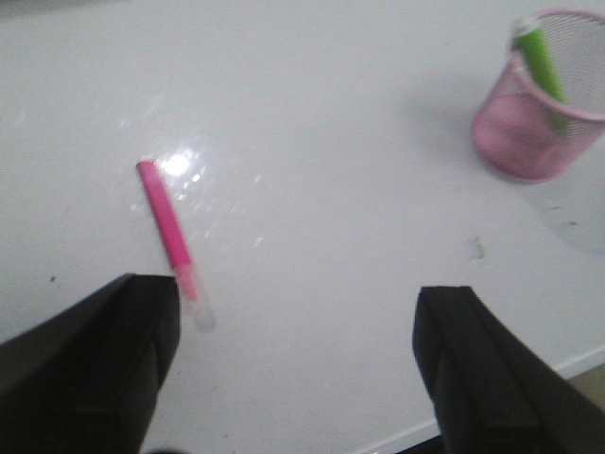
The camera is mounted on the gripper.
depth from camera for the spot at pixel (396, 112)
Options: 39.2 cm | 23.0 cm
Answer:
39.2 cm
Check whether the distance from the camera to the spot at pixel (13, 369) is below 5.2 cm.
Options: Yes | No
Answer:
No
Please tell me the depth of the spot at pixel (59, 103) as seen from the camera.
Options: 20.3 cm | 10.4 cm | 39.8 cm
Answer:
39.8 cm
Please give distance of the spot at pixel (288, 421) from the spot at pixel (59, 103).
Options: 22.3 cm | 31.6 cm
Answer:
31.6 cm
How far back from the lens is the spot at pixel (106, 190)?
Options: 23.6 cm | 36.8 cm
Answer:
36.8 cm
